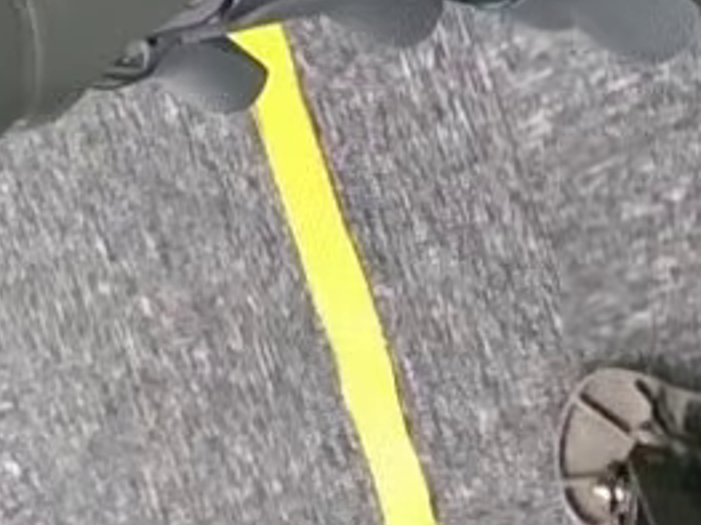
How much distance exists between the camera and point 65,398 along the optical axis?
42.6 centimetres

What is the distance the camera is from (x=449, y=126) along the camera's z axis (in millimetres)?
337

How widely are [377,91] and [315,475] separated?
126 mm

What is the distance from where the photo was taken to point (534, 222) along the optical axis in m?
0.33

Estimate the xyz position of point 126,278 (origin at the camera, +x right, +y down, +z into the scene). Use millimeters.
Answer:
(-76, 6, 404)

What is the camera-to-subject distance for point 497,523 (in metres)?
0.35

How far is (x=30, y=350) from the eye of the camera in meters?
0.43

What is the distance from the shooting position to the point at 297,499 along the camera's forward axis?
38.3 centimetres

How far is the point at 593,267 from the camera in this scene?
322mm

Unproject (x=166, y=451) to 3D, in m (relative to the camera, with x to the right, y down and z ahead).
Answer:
(-0.064, 0.067, 0.407)

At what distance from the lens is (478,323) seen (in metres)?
0.34

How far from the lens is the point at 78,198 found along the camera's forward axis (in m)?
0.41

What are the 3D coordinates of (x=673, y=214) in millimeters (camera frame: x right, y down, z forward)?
(87, -13, 309)
